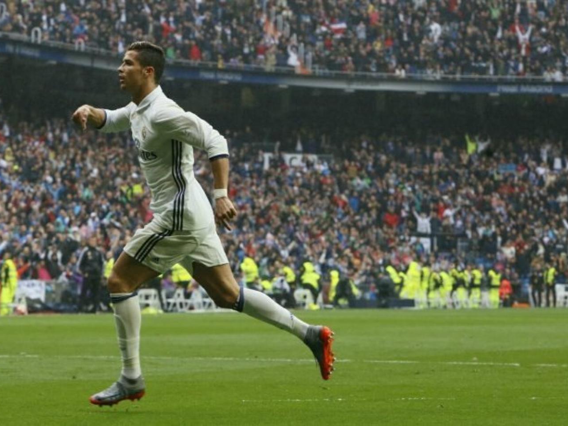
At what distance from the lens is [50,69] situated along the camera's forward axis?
4819 centimetres

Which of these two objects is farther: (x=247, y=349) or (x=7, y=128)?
(x=7, y=128)

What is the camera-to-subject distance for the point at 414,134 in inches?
2223

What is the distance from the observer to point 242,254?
4142 cm

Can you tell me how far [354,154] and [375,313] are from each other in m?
21.0

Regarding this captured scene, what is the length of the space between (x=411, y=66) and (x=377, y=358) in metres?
41.0

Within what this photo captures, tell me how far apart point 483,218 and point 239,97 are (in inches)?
444

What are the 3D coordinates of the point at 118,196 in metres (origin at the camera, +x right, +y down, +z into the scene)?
(-5.41, -0.53, 43.01)

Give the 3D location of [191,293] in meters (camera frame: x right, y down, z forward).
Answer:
(-2.70, 2.33, 38.23)

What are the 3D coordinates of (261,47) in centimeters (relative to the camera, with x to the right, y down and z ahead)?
(-89, -655, 5224)

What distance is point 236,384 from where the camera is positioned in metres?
10.7

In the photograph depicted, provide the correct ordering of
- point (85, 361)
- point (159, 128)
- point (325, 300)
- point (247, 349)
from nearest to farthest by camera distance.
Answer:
1. point (159, 128)
2. point (85, 361)
3. point (247, 349)
4. point (325, 300)

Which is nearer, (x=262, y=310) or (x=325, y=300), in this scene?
(x=262, y=310)

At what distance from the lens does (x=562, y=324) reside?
25.7m

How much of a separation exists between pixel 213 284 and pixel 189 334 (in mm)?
11624

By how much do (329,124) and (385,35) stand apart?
4399 millimetres

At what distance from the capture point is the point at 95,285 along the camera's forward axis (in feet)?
111

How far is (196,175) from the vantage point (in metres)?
44.6

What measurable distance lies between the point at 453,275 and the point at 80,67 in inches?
616

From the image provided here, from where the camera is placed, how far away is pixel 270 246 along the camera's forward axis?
141 ft

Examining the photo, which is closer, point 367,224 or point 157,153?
point 157,153

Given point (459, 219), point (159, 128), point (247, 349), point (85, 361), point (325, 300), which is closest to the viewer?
point (159, 128)

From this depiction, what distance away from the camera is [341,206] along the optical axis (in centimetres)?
4947
